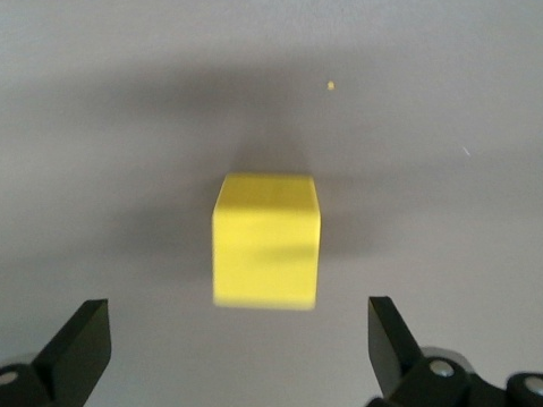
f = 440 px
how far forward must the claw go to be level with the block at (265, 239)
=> 0.041 m
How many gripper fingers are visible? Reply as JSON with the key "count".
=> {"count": 2}
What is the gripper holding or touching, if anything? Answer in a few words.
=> Nothing; it's open and empty.
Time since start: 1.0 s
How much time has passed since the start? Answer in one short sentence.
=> 1.0 s has passed since the start.
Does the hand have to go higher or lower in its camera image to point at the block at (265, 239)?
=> up
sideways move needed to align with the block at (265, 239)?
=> 0.010 m right
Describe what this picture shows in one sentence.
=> A yellow block sits on a plain grey surface, with two black gripper fingers reaching in from the bottom corners.
